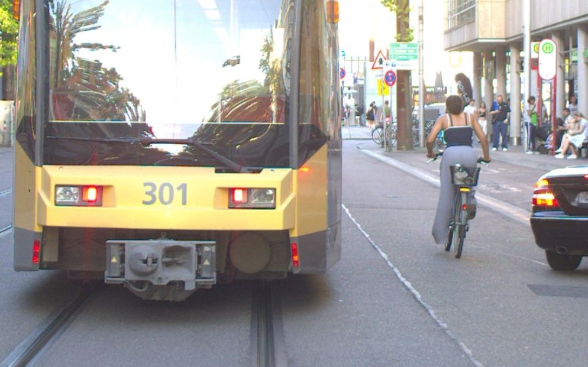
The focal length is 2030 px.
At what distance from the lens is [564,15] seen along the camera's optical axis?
208 ft

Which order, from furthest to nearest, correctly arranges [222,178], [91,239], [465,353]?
1. [91,239]
2. [222,178]
3. [465,353]

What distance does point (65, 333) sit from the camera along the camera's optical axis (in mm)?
13449

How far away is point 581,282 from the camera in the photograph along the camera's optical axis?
746 inches

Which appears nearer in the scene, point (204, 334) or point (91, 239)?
point (204, 334)

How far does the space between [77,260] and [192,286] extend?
64.6 inches

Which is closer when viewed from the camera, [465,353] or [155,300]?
[465,353]

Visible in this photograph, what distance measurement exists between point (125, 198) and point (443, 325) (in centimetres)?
246

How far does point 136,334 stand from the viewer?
530 inches

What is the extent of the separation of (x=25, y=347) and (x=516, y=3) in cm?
6251

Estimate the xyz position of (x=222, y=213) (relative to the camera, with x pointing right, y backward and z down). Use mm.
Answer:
(-483, -13693, 199)

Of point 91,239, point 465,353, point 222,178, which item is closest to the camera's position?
point 465,353

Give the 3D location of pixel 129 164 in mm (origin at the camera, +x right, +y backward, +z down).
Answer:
(-1130, -13879, -128)

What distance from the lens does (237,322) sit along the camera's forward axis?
1416cm

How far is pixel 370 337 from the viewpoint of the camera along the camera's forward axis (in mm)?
13520

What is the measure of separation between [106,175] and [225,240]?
42.6 inches

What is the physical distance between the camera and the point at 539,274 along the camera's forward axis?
19.5m

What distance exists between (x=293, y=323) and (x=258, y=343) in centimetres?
120

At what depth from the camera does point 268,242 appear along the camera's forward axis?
574 inches

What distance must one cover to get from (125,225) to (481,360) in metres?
2.67

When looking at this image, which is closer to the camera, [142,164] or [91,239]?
[142,164]

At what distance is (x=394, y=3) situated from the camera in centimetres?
7243

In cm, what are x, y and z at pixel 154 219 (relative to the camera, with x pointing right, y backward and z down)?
(-94, -1367, 24)
